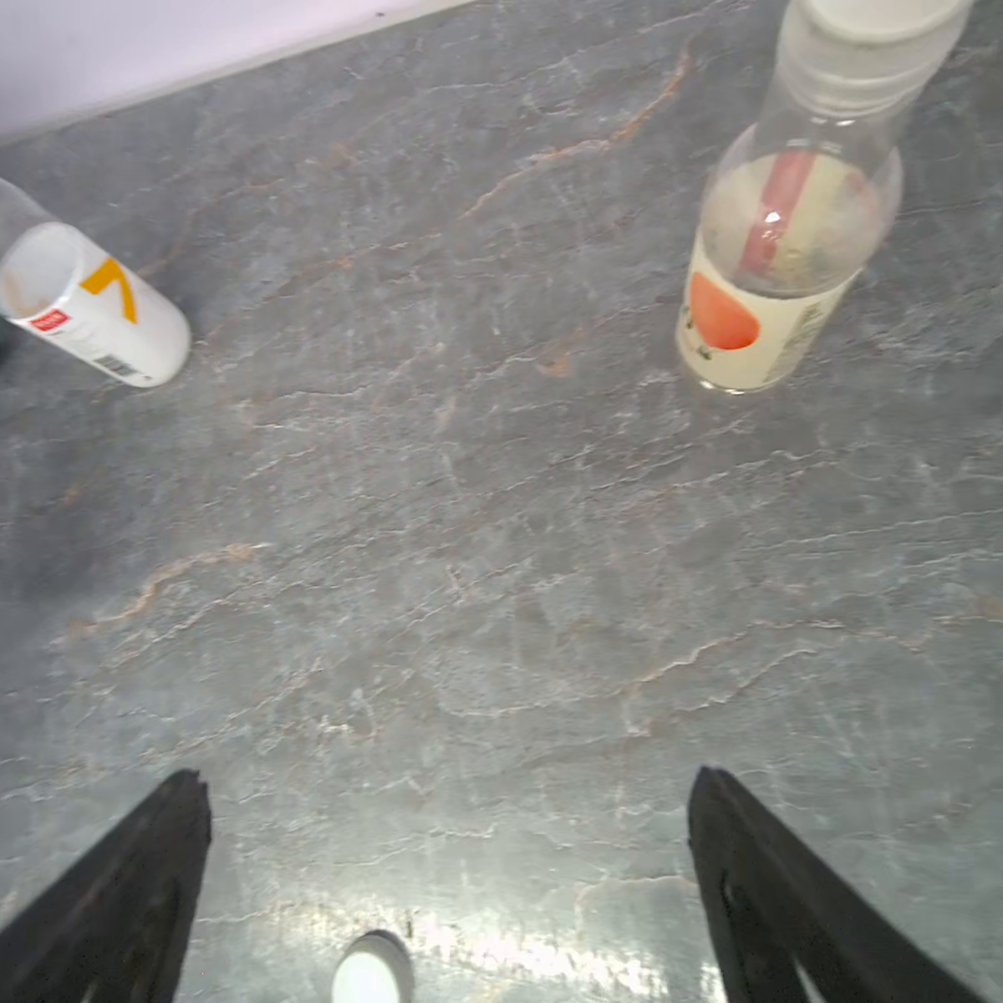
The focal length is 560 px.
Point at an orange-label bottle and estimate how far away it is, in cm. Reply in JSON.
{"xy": [766, 277], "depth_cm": 21.2}
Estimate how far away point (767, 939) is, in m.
0.078
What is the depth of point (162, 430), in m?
0.429
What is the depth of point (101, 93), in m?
0.550
